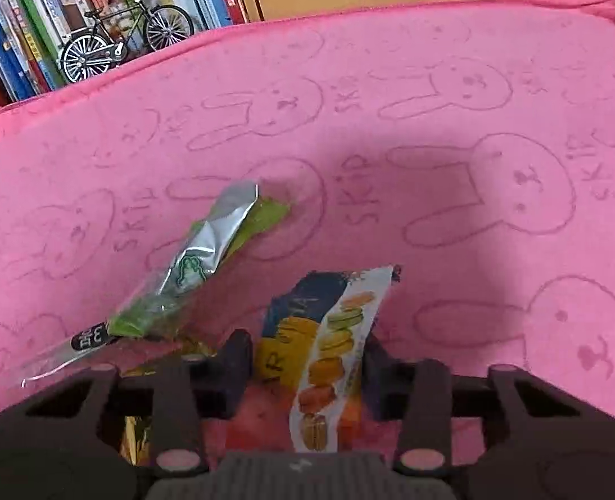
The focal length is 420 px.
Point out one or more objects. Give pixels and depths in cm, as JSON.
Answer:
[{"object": "pink bunny-print towel", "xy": [503, 118], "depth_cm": 24.2}, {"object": "macaron snack wrapper", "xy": [335, 331], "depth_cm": 13.1}]

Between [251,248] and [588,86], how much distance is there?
0.893 feet

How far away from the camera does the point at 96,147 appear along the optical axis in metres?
0.325

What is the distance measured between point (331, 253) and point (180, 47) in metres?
0.337

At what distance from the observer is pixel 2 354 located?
0.674 ft

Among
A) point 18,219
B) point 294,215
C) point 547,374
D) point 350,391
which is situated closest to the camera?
point 350,391

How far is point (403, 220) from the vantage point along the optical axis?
209 millimetres

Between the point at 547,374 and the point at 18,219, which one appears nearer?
the point at 547,374

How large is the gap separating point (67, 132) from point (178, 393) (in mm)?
386

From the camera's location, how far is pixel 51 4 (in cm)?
38.8

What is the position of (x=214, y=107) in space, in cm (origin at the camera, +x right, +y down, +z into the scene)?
(-7.5, -11.4, 31.8)

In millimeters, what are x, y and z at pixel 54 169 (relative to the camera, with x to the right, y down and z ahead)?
(-227, -72, 322)

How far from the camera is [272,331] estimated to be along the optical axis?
0.443ft

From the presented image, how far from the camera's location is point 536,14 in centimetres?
33.3

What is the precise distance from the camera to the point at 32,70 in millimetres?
437

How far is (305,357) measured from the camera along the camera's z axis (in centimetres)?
12.8

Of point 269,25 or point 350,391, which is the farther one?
point 269,25

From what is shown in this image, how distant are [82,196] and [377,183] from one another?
0.216 meters
